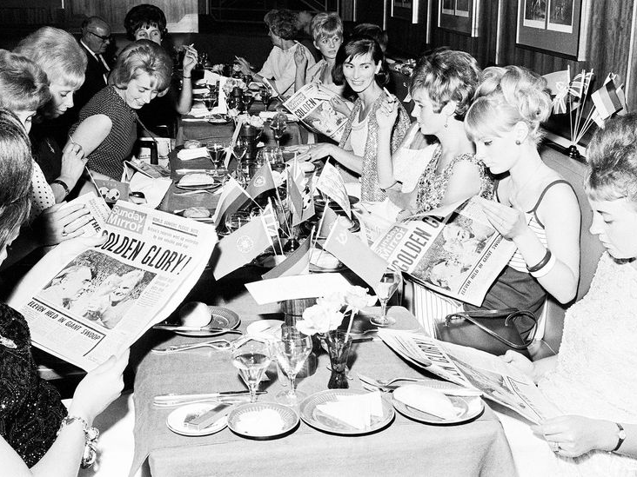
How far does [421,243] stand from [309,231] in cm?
49

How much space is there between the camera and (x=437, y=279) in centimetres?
233

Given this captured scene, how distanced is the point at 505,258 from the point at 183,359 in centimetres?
109

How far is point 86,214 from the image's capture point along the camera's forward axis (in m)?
2.36

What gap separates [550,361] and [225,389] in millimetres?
996

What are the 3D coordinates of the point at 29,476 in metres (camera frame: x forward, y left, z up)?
(1.24, 0.50, -0.41)

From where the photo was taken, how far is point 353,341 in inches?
73.0

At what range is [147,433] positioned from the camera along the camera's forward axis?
1.44 meters

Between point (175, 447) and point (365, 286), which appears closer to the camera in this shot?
point (175, 447)

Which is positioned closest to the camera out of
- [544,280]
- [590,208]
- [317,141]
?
[544,280]

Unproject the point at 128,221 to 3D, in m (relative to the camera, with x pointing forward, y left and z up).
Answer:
(1.86, 0.50, 0.04)

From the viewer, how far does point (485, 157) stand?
2447 mm

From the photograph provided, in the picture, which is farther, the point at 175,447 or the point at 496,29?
the point at 496,29

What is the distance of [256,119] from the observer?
404 cm

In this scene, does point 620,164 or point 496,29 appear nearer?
point 620,164

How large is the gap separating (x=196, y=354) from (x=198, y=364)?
0.06 meters

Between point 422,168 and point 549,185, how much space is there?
135 cm

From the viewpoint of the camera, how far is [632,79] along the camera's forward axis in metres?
2.68

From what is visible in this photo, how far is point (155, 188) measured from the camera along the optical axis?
3.41 m

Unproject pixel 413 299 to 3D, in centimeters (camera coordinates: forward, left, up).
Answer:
(292, -39, -25)

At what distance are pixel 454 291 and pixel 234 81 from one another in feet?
14.0

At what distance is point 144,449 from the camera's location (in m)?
1.41

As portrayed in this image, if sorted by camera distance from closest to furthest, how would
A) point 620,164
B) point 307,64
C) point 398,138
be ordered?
point 620,164, point 398,138, point 307,64
